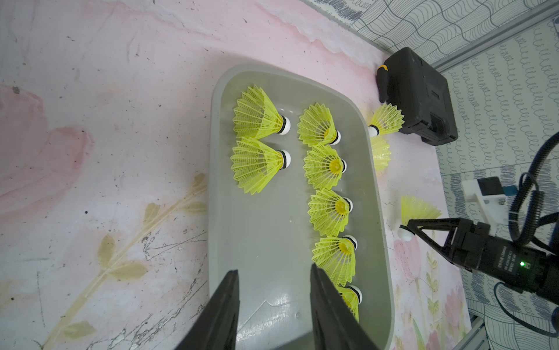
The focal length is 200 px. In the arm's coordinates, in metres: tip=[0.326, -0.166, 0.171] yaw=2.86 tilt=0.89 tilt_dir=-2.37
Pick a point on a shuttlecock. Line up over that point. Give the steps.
Shuttlecock: pixel (259, 120)
Spot straight below the gripper: (220, 259)
Error right in the picture ~ 0.039 m
Error up in the picture ~ 0.140 m
Picture right, in the arm's axes = (cos(yaw), sin(yaw)) = (cos(2.86), sin(2.86)) = (-0.961, 0.278)
Picture up, in the arm's axes = (-sin(yaw), cos(yaw)) = (-0.278, -0.961)
Move = error right * picture right + error up * picture up = 0.039 * (-0.961, 0.278) + 0.140 * (-0.278, -0.961) = (-0.076, -0.124) m
Goal = tip + move = (0.326, -0.166) + (-0.076, -0.124) = (0.250, -0.290) m
Distance to move = sqrt((-0.076)**2 + (-0.124)**2) = 0.145 m
Already lined up (within 0.02 m)? 0.145 >= 0.02, so no
